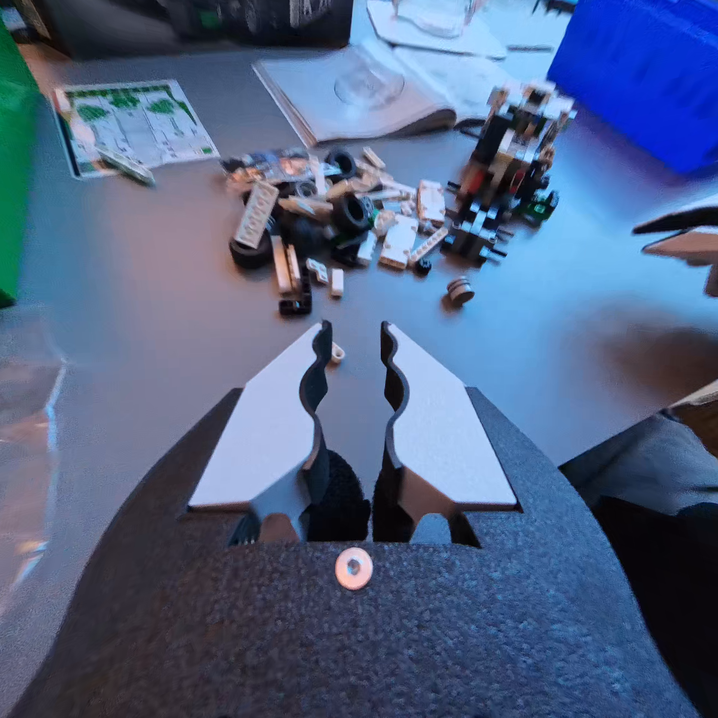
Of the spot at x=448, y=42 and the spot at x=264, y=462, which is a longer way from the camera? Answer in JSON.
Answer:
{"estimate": "spot at x=448, y=42"}
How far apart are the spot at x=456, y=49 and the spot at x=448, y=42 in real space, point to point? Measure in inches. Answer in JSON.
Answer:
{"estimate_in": 0.9}
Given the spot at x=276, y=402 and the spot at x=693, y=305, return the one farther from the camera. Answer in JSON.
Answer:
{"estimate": "spot at x=693, y=305"}
